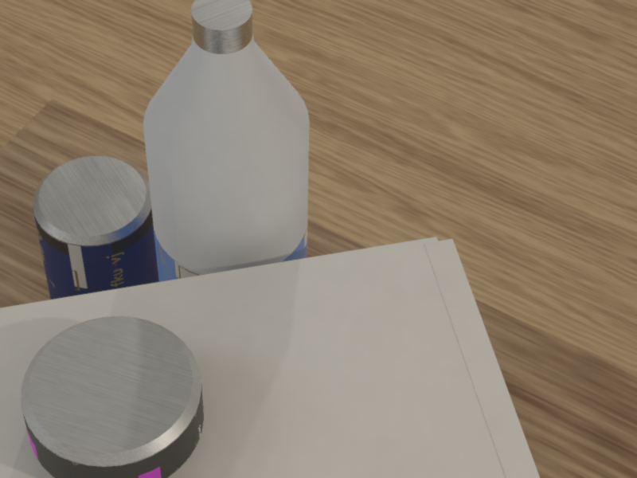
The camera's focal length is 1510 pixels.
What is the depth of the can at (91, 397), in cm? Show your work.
Actual size ≈ 8.4 cm
Edge pixels: (21, 397), (201, 397)
Size in pixels = 201 - 21 = 180 px
Depth = focal length · actual size / size in pixels = 1510 · 8.4 / 180 = 70.5 cm
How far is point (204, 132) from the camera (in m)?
0.76
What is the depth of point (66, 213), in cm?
91.7
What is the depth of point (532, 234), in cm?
185.4
